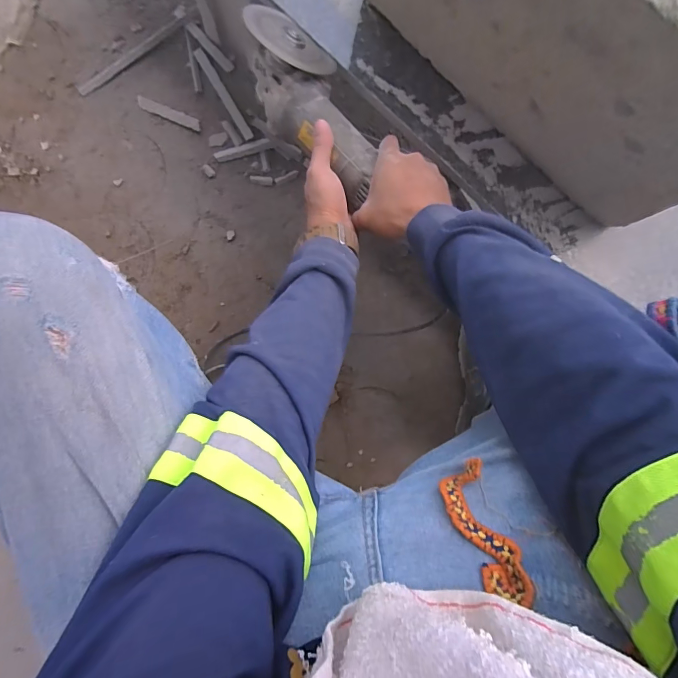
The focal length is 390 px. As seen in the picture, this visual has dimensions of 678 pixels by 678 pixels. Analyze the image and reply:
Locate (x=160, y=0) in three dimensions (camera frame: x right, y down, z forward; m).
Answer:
(-0.318, -0.602, 0.692)

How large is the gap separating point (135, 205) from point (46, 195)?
0.151 m

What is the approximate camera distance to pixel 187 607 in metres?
0.177

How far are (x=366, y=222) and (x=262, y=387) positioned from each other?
8.25 inches

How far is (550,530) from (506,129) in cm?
40.6

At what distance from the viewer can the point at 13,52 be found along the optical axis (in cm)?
68.3

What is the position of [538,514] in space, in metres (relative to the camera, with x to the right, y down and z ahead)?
(0.134, 0.118, 0.267)

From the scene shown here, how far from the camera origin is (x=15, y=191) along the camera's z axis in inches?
26.24

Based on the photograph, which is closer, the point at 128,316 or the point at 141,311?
the point at 128,316

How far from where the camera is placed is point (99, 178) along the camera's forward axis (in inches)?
26.84

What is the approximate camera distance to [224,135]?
0.691 meters

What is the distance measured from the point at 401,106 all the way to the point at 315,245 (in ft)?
0.673

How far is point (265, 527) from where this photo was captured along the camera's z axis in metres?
0.220

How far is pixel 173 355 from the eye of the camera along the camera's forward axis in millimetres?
302

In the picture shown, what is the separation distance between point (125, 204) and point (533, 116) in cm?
64.0

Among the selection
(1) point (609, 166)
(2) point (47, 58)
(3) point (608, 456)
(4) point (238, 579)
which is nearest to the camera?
(4) point (238, 579)

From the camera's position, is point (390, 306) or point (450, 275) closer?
point (450, 275)

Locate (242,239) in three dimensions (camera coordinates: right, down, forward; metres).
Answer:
(-0.172, -0.176, 0.689)

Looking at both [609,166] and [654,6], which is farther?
[609,166]

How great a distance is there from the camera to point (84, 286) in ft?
0.710

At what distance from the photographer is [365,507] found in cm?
30.0

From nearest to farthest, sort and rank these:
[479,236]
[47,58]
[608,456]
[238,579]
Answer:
[238,579] < [608,456] < [479,236] < [47,58]

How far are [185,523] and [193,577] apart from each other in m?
0.026
